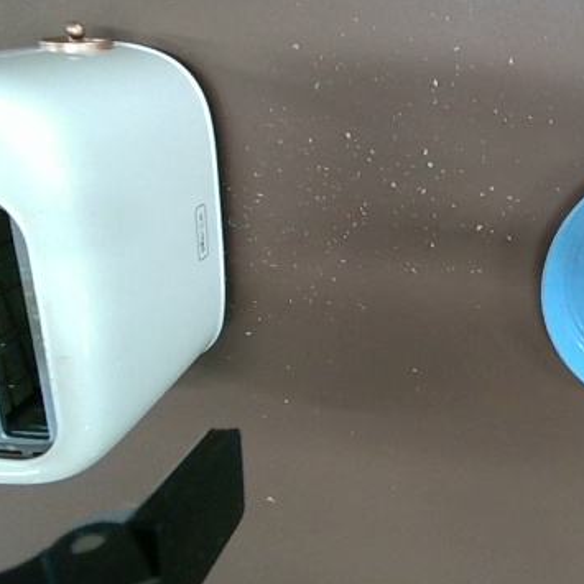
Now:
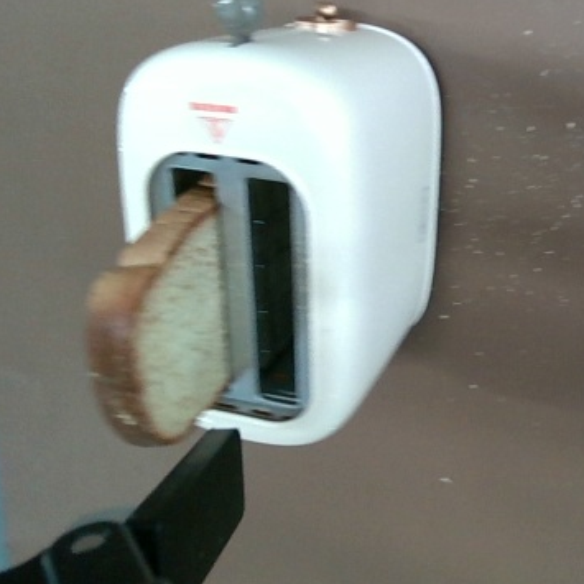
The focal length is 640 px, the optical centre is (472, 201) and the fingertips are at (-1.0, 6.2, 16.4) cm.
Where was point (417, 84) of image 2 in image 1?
[175, 101]
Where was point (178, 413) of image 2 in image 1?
out of view
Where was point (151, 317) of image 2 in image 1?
out of view
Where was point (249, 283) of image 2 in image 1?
out of view
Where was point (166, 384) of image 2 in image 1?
out of view
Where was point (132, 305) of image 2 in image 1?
out of view
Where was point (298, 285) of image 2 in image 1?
[31, 313]
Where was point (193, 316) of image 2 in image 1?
out of view
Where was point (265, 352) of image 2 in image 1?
[14, 387]
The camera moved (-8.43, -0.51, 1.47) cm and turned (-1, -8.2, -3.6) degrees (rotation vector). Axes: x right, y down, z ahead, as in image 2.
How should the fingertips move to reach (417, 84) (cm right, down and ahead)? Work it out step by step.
Same point in image 1: (175, 101)
Lens distortion: small
Without the rotation = (175, 101) rotated by (1, 8.2, 3.6) degrees = (286, 80)
Parallax in x = 286 - 417 = -131 px
Pixels from centre = 286 - 472 = -186 px
Depth = (focal length · move right - pixels from centre · move ahead) / parallax = (640 · (-8.43) - (-186) · 1.47) / (-131) = (-5395.2 - (-273.42)) / (-131) = -5121.78 / (-131) = 39.1 cm
Right of the camera = (x - centre x) · depth / focal length = (417 - 472) · 39.1 / 640 = -3.4 cm
Down from the camera = (y - centre y) · depth / focal length = (84 - 201) · 39.1 / 640 = -7.1 cm
Offset = (right, down, depth) - fingertips = (-3.4, -7.1, 39.1) - (-1.0, 6.2, 16.4) = (-2.4, -13.3, 22.7) cm
Between the fingers? no
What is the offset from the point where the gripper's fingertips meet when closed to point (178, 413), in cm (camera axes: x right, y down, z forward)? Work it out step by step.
Same point in image 1: out of view, so can't triangulate
Estimated depth ≈ 29.9 cm
Right of the camera ≈ -13.9 cm
Down from the camera ≈ 10.0 cm
Offset = (right, down, depth) - fingertips = (-13.9, 10.0, 29.9) - (-1.0, 6.2, 16.4) = (-12.9, 3.8, 13.5) cm
Between the fingers? no
